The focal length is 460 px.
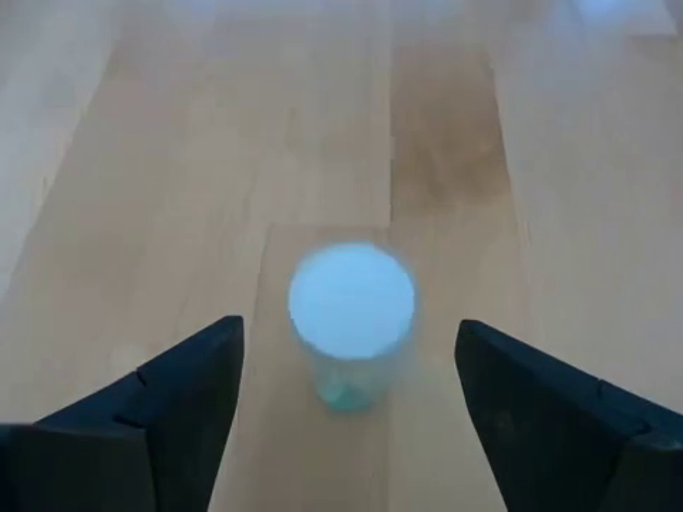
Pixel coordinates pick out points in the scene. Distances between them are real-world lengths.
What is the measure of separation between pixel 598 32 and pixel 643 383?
0.180 meters

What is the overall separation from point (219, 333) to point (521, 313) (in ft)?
0.367

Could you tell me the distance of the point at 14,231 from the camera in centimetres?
17.5

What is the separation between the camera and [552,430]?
72mm

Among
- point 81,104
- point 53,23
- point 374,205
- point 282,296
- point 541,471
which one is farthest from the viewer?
point 53,23

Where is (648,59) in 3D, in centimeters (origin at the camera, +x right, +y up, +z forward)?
(14.6, 9.4, 23.0)

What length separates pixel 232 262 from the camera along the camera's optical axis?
0.557 ft

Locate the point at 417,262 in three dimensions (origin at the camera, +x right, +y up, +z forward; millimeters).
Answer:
(28, -2, 172)

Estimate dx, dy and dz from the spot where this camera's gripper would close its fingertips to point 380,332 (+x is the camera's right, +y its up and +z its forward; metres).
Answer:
(0.005, 0.005, -0.016)

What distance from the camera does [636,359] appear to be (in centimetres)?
15.5

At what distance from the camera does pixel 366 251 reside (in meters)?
0.103

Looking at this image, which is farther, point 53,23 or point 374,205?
point 53,23

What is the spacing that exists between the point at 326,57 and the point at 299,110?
0.126 feet

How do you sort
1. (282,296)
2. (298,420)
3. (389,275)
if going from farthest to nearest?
(282,296)
(298,420)
(389,275)

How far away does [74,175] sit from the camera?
0.189 m

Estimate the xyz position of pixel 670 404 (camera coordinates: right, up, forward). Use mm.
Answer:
(102, -46, 148)

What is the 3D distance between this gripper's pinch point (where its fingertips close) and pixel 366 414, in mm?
46

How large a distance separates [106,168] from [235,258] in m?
0.075

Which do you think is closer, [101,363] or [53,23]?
[101,363]

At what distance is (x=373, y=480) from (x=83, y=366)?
102 mm

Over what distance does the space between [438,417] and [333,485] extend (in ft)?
0.125

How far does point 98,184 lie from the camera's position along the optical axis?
18.7 cm

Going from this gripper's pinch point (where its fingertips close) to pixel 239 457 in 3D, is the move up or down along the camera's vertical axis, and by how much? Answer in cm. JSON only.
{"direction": "down", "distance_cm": 4.1}

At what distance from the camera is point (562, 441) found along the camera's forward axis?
7.0 cm

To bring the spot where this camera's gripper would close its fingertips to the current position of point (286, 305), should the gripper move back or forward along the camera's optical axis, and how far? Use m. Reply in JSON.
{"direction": "forward", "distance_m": 0.052}

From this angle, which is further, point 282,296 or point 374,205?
point 374,205

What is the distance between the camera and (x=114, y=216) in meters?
0.179
